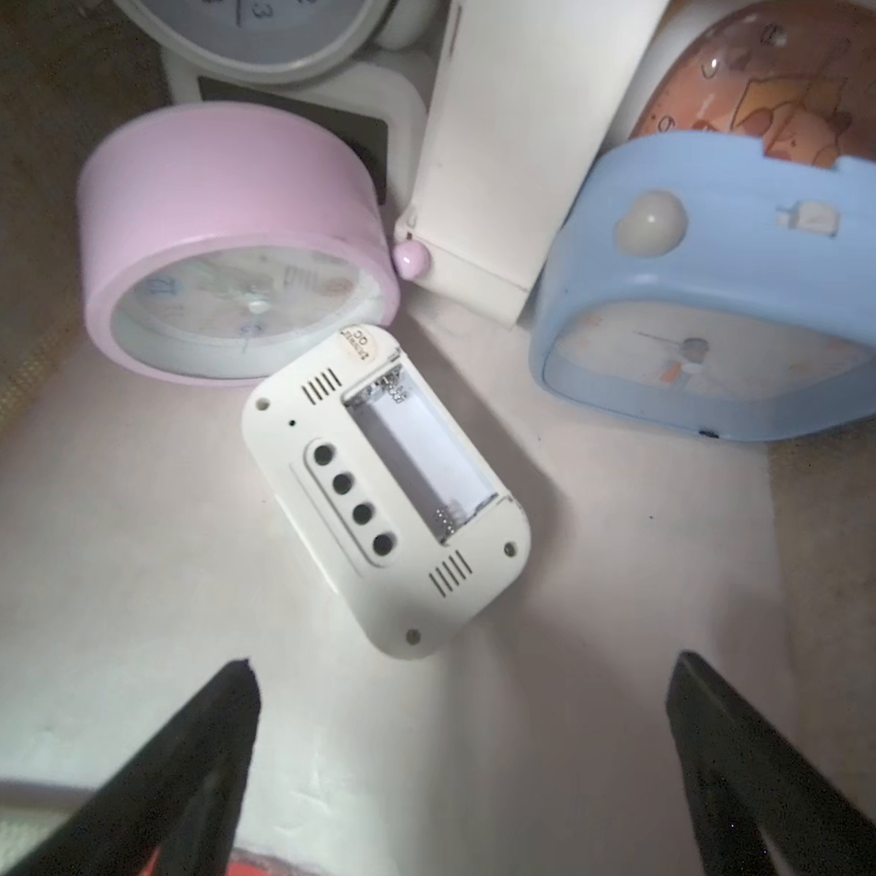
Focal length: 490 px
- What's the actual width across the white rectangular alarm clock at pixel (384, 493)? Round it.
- 5 centimeters
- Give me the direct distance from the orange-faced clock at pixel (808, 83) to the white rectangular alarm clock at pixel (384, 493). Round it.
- 14 centimeters
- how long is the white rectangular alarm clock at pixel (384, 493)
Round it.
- 9 centimeters
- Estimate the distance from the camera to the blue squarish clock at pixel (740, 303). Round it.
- 10 centimeters
